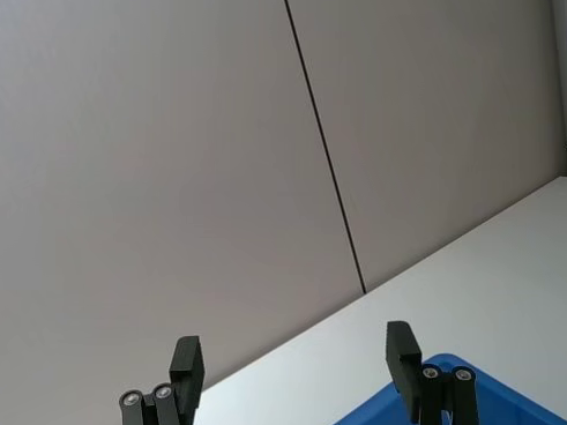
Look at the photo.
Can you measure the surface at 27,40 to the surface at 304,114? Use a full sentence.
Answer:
Going straight from the surface at 27,40 to the surface at 304,114 covers 28.8 cm.
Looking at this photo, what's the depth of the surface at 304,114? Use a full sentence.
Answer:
The surface at 304,114 has a depth from the camera of 52.7 cm.
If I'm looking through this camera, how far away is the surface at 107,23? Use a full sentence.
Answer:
The distance from the camera to the surface at 107,23 comes out to 41.5 cm.
